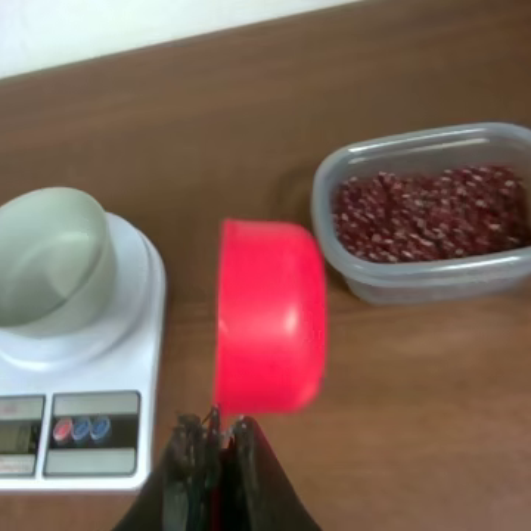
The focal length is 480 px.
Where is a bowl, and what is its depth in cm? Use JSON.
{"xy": [428, 152], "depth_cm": 34.8}
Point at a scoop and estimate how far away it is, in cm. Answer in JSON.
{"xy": [275, 331], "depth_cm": 8.9}
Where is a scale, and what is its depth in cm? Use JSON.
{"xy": [55, 418], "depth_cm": 34.1}
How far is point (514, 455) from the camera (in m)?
0.289
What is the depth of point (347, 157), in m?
0.348
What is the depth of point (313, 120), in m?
0.484
